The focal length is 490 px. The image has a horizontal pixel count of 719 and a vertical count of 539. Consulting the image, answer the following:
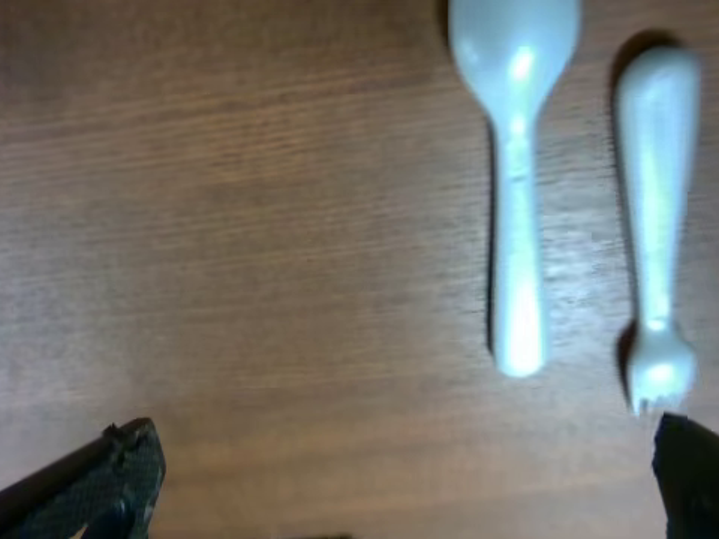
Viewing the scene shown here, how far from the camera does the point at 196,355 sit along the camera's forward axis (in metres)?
0.201

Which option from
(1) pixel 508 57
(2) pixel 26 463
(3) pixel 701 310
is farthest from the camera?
(2) pixel 26 463

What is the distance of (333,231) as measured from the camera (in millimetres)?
168

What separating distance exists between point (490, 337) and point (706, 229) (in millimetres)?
86

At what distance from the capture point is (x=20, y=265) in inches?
7.10

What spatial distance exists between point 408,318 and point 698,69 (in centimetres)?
12.4

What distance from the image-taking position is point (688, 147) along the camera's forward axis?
0.463ft

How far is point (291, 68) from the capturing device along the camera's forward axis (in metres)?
0.140

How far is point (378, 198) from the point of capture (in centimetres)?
16.1

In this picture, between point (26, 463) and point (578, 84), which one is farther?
point (26, 463)

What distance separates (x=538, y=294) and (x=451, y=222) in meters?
0.044

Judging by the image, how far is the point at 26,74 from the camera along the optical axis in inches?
5.70

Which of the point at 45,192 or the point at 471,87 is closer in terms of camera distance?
the point at 471,87

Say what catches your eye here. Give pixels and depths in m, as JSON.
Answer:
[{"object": "spoon", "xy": [517, 195], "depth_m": 0.154}]

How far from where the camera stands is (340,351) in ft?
0.646

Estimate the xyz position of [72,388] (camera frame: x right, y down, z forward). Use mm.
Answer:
(-121, 50, 213)

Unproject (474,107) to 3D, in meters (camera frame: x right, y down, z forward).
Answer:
(0.035, -0.049, 0.144)

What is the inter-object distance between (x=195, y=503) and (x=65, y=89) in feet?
0.674
